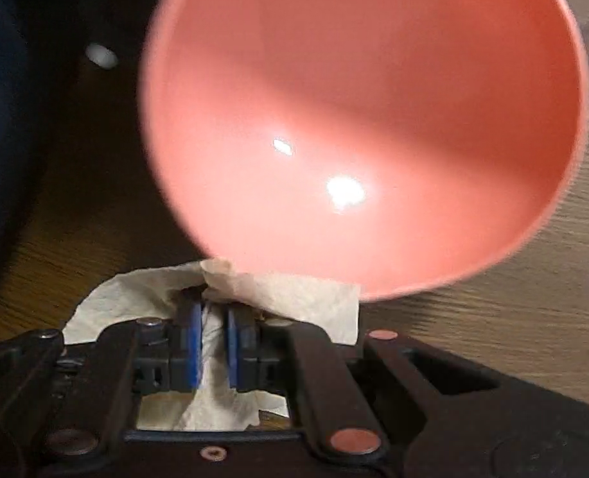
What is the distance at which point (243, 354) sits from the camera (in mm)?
101

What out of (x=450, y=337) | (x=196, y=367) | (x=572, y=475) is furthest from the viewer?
(x=450, y=337)

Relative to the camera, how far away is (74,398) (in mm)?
65

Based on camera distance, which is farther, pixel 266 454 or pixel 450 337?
pixel 450 337

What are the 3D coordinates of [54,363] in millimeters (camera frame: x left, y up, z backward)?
(44, -25, -80)

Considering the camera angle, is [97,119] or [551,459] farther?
[97,119]

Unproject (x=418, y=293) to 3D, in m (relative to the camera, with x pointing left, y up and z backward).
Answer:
(-0.073, -0.032, -0.273)

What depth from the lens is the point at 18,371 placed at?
69mm

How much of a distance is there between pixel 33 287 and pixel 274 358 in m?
0.24

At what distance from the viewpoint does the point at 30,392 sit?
6.6 cm

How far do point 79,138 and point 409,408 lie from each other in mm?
284

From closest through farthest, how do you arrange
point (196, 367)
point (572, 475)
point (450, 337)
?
point (572, 475), point (196, 367), point (450, 337)

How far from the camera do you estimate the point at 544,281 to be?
27.3 centimetres

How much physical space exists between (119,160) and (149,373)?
22.3 cm

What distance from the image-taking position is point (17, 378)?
0.217ft

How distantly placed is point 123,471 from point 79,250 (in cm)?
25.5

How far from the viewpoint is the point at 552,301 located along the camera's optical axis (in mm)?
272

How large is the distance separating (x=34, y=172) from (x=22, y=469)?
11.23 inches

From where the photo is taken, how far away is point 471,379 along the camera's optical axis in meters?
0.08

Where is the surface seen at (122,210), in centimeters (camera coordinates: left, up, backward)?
(10.5, 1.7, -28.2)

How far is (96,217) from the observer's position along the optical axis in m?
0.28

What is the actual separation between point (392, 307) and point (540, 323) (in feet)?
0.33
